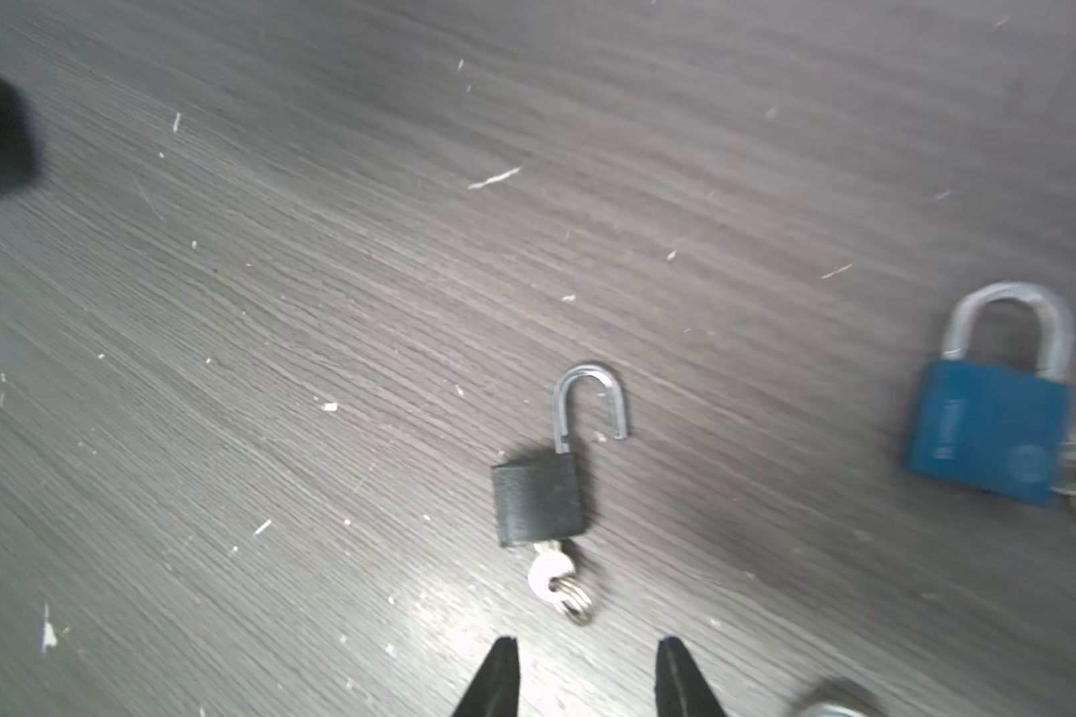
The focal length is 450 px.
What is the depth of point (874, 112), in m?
0.163
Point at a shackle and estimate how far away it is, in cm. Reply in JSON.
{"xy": [1033, 294], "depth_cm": 13.9}
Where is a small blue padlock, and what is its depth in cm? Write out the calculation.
Pixel: (989, 436)
Edge pixels: (975, 486), (1026, 283)
Size in the image = √((1026 − 975)² + (486 − 283)²) = 209 px
True size ≈ 6.3 cm
Distance from the camera = focal length × true size / size in the image = 450 × 6.3 / 209 = 13.6 cm
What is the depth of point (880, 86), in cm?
16.3
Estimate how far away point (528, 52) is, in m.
0.195
